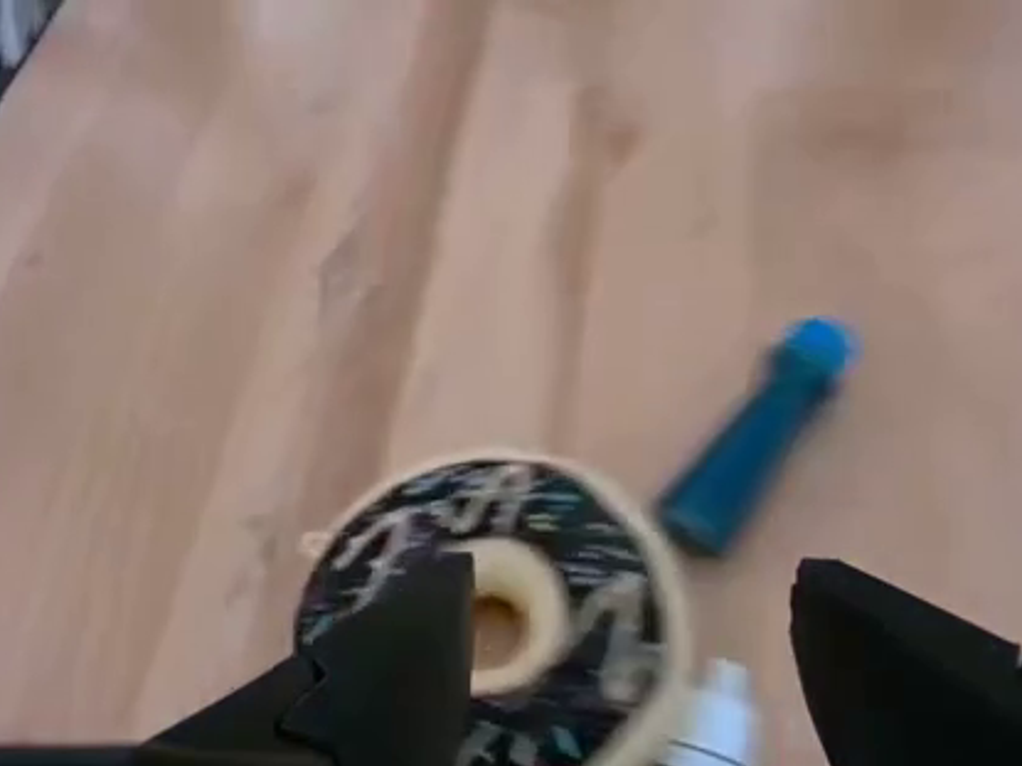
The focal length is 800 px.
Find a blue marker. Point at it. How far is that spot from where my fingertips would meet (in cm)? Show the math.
Where the fingertips would meet: at (630, 583), depth ≈ 10.9 cm
Blue marker: at (710, 501), depth ≈ 17.0 cm
Ahead = object depth − fingertip depth = 17.0 − 10.9 = 6.1 cm
Right of the fingertips ≈ 2.3 cm
Down from the fingertips ≈ -0.7 cm
Distance = √(ahead² + right² + down²) = √(6.1² + 2.3² + (-0.7)²) = 6.6 cm
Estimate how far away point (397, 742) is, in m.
0.072
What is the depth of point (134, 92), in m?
0.280
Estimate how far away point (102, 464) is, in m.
0.208
